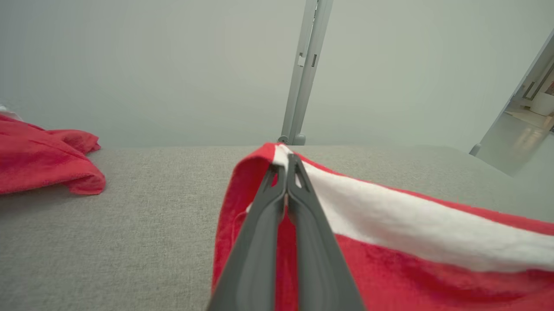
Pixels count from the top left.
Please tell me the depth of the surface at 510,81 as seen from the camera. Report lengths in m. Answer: Around 0.847 metres.
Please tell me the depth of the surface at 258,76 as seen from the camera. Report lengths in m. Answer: Around 0.582 metres.
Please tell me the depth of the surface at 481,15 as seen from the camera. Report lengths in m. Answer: Around 0.656 metres.
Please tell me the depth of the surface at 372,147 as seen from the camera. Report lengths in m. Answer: Around 0.475 metres.
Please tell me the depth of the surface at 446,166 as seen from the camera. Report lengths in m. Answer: Around 0.432 metres.
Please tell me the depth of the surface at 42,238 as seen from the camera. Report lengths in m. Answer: Around 0.172 metres.
